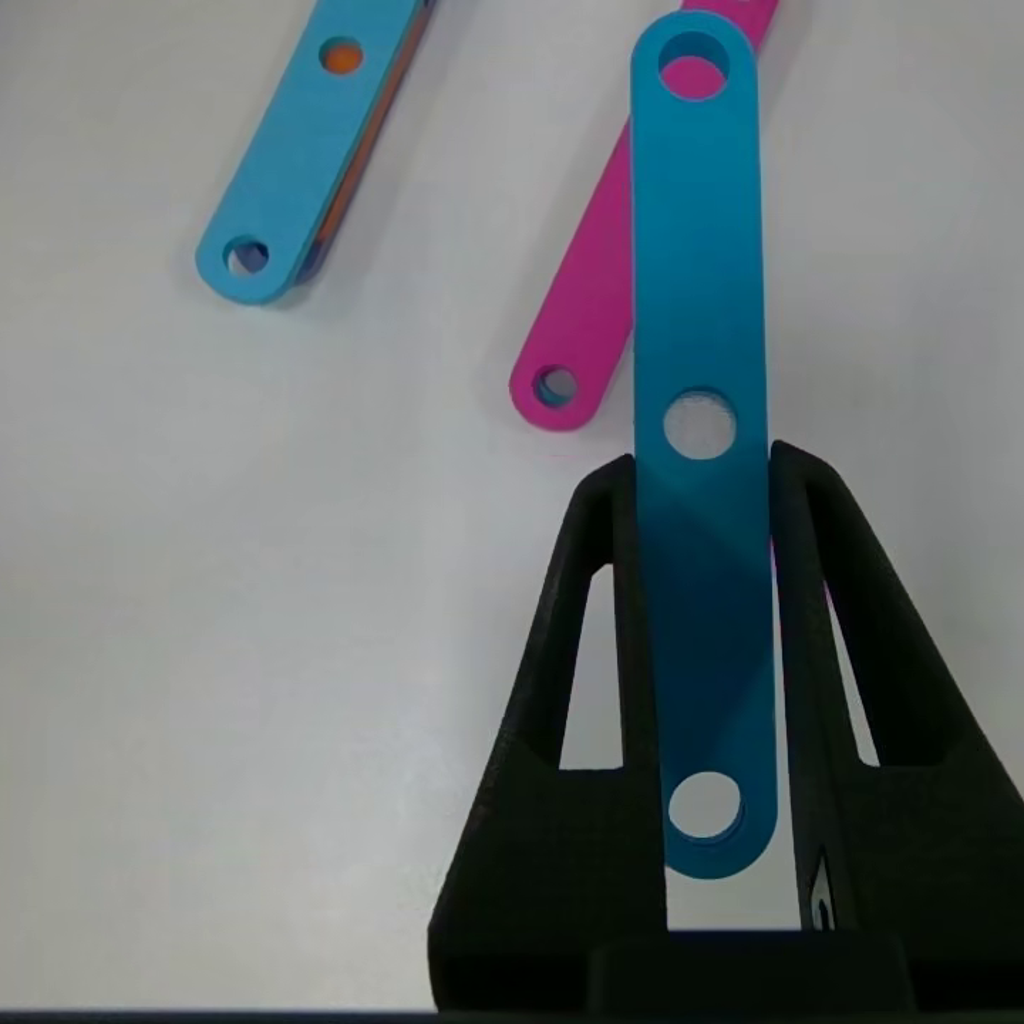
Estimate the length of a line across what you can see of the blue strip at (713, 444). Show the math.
Physical size ≈ 1.9 cm
Edge pixels: (634, 446), (769, 443)
Size in the image = √((769 - 634)² + (446 - 443)²) = 135 px
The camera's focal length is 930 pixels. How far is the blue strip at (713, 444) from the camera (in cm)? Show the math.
Depth = focal length × physical size / size in the image = 930 × 1.9 / 135 = 13.1 cm
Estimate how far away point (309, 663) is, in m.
0.19
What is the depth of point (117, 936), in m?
0.18
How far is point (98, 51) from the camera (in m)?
0.21
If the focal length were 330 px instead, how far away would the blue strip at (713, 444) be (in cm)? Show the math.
Depth = focal length × physical size / size in the image = 330 × 1.9 / 135 = 4.6 cm
